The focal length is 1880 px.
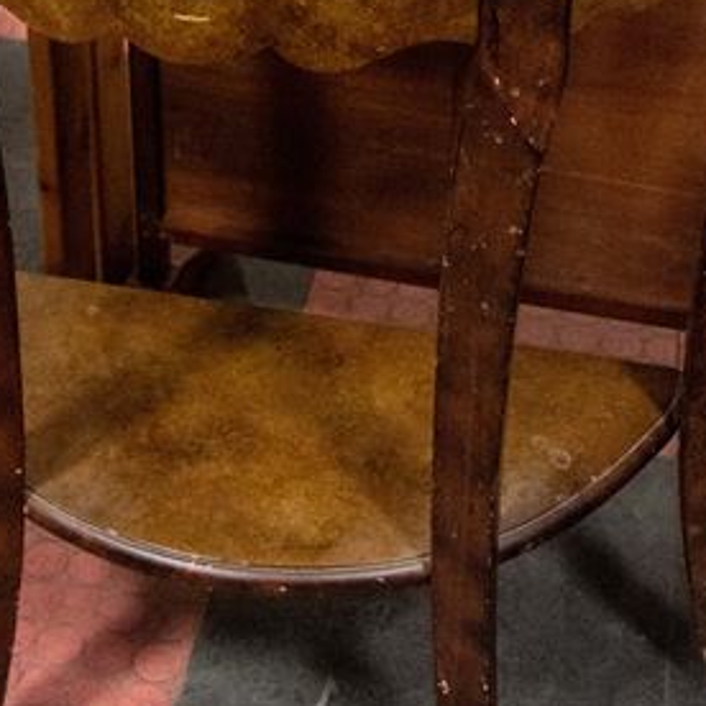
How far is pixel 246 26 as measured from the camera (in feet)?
3.73

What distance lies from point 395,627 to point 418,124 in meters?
0.51

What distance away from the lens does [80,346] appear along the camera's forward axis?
1.68 m

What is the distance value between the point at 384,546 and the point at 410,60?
58 cm

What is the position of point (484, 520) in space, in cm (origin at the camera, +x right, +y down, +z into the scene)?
(9, 12, 137)

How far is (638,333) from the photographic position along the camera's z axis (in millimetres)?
2135

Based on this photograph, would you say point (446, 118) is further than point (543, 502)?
Yes

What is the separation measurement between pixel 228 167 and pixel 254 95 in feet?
0.31

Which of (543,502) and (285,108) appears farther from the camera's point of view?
(285,108)

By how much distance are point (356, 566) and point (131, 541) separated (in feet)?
0.59

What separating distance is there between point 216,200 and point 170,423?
0.48m

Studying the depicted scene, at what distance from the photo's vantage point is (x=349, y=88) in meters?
1.92

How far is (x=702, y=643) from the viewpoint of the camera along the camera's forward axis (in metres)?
1.72

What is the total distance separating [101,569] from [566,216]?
593 mm

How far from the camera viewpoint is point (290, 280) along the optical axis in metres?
2.21

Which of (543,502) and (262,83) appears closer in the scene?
(543,502)

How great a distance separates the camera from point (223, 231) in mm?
2053

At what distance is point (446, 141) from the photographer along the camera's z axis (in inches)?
75.5

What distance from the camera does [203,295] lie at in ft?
7.05

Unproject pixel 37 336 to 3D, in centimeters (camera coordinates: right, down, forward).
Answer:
(-28, -1, 169)

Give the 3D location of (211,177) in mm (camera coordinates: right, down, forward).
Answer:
(-153, -189, 2015)
